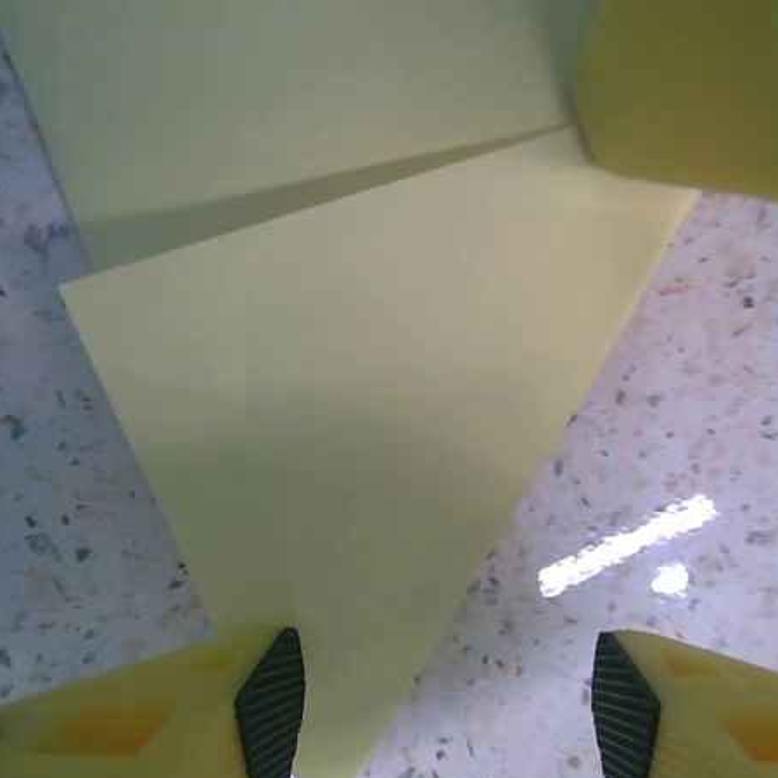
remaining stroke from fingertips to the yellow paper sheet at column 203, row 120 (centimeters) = 4.1
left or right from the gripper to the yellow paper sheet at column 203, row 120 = left
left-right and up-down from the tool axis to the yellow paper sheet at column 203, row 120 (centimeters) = 3.7 to the left, 6.6 up
